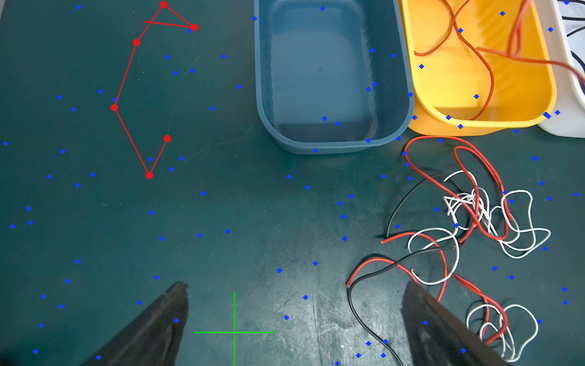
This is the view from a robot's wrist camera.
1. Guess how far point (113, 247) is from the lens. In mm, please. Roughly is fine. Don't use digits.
Two hundred sixty-two millimetres
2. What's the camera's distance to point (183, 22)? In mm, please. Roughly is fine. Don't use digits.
Three hundred six millimetres
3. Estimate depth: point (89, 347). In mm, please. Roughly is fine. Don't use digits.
Two hundred forty-seven millimetres
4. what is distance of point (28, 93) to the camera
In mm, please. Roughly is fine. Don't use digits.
Two hundred eighty-two millimetres
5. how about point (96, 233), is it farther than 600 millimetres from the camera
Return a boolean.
False
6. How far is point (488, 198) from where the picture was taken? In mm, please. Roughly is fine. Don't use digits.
Two hundred ninety millimetres
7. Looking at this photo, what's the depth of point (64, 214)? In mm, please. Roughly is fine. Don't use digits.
Two hundred sixty-four millimetres
